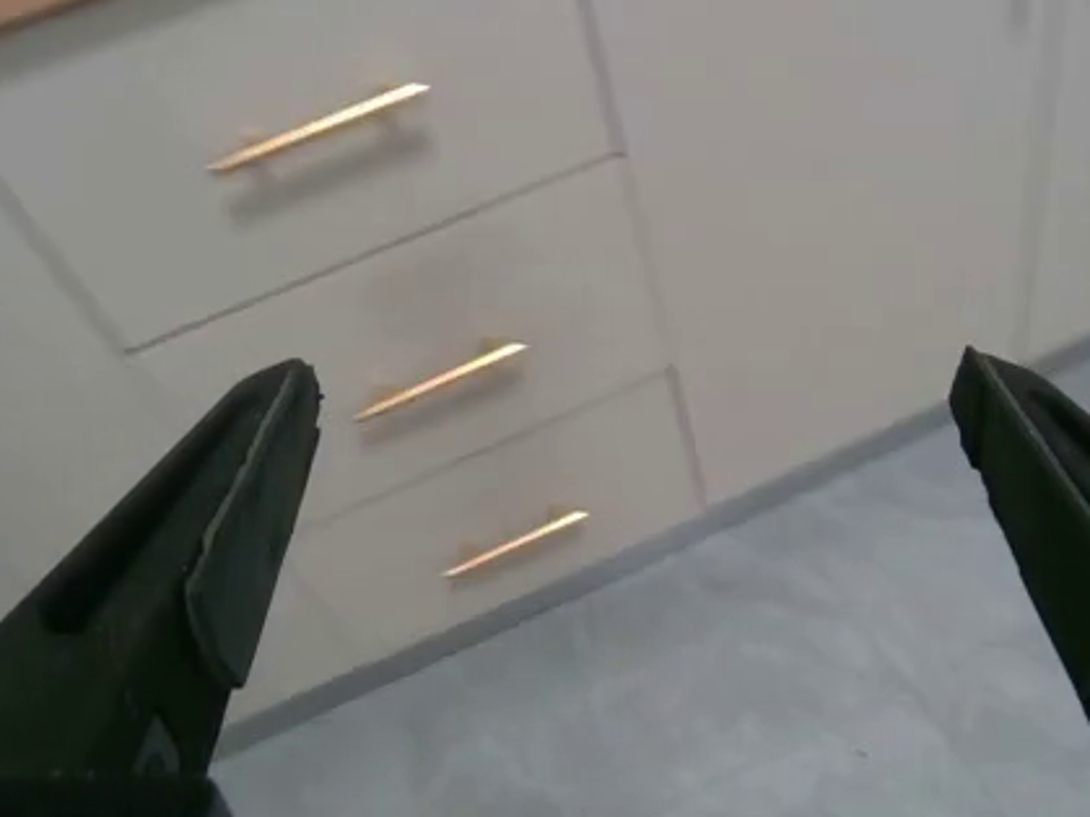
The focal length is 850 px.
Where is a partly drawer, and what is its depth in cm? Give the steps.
Pixel: (543, 504)
Opposite edges: (325, 600), (682, 445)
Size in the image = sqrt((682 - 325)^2 + (600 - 445)^2) = 389 px
Real size: about 41.2 cm
Distance from the camera = focal length * real size / size in the image = 850 * 41.2 / 389 = 90.0 cm
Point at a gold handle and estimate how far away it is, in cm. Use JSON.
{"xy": [406, 92], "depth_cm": 59.4}
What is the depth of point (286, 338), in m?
0.680
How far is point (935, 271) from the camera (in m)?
0.920
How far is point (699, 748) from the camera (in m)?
0.860
